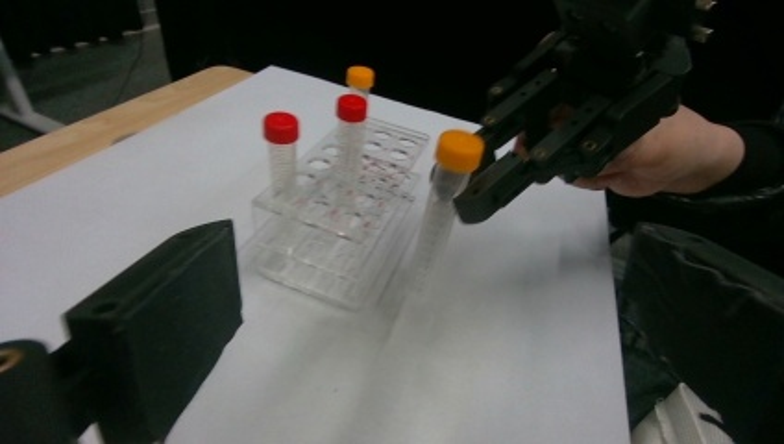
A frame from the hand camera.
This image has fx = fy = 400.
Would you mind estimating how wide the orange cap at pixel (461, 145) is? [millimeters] 20 millimeters.
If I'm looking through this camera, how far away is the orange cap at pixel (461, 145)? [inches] 7.2 inches.
